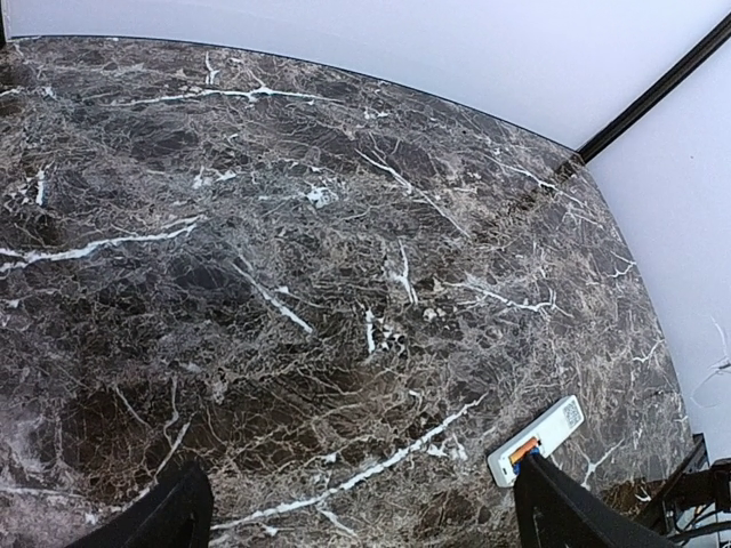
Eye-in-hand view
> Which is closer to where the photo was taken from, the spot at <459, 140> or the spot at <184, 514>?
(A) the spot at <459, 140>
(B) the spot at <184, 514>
B
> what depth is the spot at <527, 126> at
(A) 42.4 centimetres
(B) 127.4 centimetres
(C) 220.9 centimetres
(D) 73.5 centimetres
D
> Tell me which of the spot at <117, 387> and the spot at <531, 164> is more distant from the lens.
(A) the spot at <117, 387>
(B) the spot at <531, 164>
B
